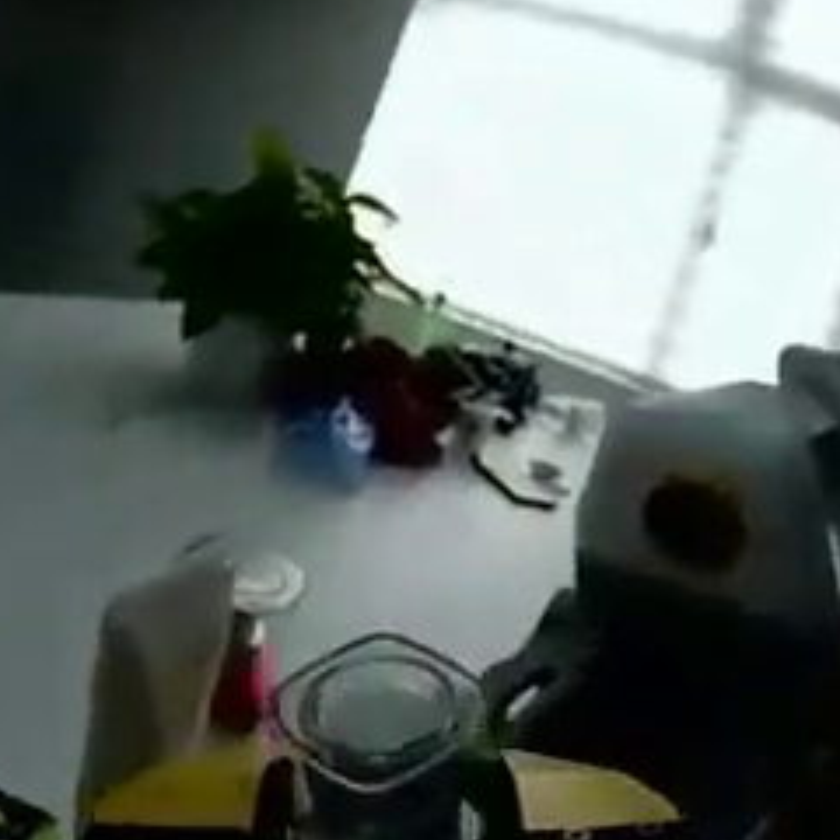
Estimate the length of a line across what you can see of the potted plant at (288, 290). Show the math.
True span ≈ 26.7 cm
Opposite edges: (234, 186), (319, 350)
Span in the image = √((319 - 234)² + (350 - 186)²) = 185 px
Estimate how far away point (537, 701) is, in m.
0.19
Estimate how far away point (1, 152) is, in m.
2.76
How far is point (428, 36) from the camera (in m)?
2.34
